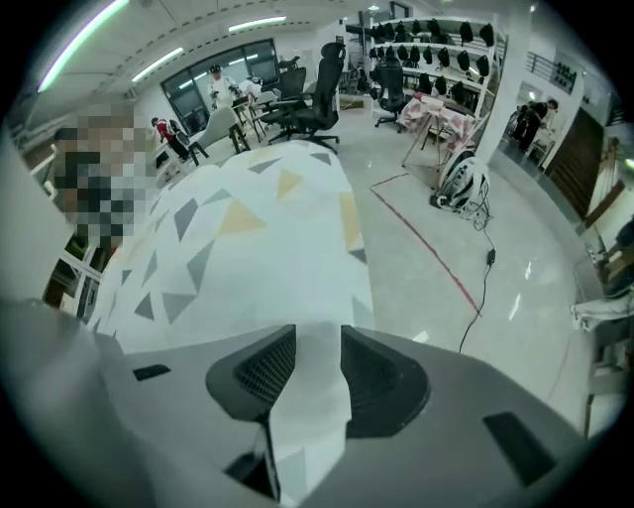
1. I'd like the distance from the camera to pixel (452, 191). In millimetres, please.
906 mm
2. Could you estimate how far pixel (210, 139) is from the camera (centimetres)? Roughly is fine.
98 cm
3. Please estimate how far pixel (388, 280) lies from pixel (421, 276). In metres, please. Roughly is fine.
0.22 m
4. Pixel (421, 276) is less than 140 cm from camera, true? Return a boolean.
true
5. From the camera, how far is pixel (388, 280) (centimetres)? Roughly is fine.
85 cm
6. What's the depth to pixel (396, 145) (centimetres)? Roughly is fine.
160 cm
